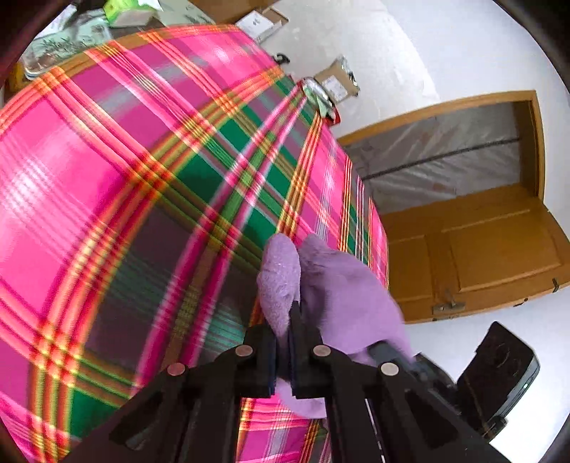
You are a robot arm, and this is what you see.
[request] I'd like the distance from the camera to pixel <124, 135>. (Unit: inches)
[reply] ~4.4 inches
[request] How far off is pixel <317, 354> from pixel <111, 199> in inches?
[reply] ~5.7 inches
[request] What's the camera depth reading for pixel <403, 284> in inches?
[reply] ~45.0 inches
[request] how far apart pixel <385, 155> and pixel <433, 167>
(Unit: inches)
[reply] ~15.9 inches
[request] Please tell me the depth of pixel <111, 199> as seen from the camera. (Unit: inches)
[reply] ~4.2 inches
[request] What distance is pixel <385, 155> from the camera at in inches?
[reply] ~54.5 inches
[request] Next, the distance between pixel <147, 247> and pixel <403, 284>. (Unit: inches)
[reply] ~51.7 inches
